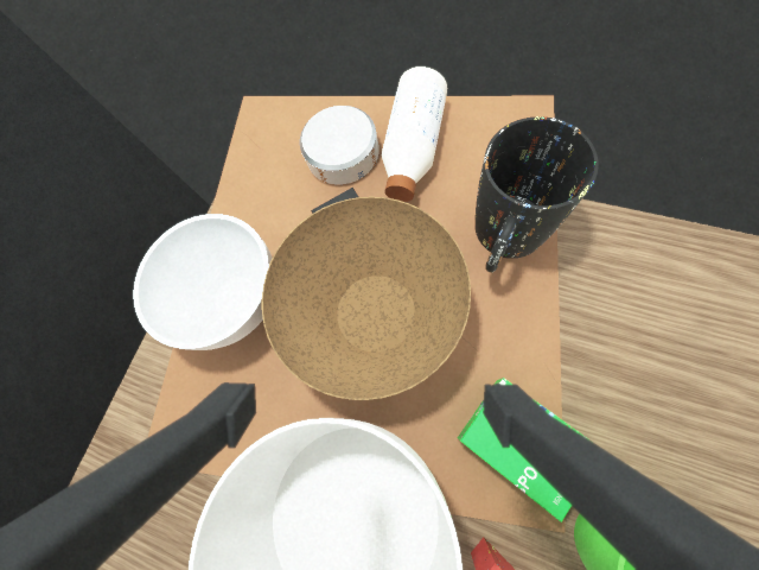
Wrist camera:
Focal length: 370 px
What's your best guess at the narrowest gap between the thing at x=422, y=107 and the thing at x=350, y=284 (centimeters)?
4.5
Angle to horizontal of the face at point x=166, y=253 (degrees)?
83
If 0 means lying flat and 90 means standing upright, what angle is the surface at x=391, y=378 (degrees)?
59
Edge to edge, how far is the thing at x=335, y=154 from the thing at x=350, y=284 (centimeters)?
7.9
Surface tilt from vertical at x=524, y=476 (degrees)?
90
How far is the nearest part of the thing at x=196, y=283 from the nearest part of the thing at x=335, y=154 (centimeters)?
9.9
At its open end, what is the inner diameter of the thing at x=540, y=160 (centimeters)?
7.7
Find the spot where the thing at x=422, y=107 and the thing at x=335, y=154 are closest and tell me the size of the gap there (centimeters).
1.0
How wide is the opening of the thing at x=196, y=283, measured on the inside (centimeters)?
11.7
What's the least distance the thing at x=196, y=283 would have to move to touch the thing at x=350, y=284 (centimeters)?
0.6
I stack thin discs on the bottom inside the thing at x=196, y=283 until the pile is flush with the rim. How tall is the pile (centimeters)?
6.5
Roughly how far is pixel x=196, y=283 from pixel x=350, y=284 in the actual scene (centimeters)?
16.1
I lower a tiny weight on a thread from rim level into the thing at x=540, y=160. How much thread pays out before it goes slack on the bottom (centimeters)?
10.3
